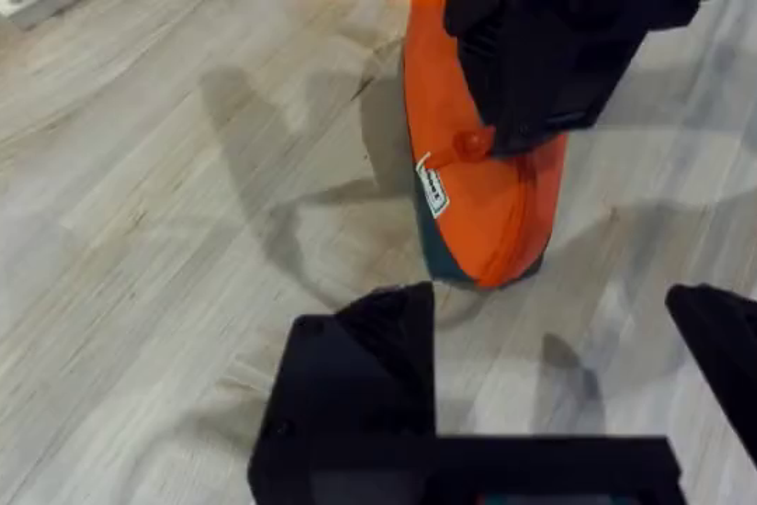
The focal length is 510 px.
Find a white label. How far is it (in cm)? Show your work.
Location: (435, 194)
Edge pixels: (420, 159), (442, 212)
Size in the image = √((442 - 420)² + (212 - 159)²) = 57 px
Physical size ≈ 3.7 cm
Depth = focal length × physical size / size in the image = 510 × 3.7 / 57 = 33.1 cm
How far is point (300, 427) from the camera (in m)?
0.11
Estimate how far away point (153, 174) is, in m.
0.33
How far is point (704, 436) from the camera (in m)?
0.34
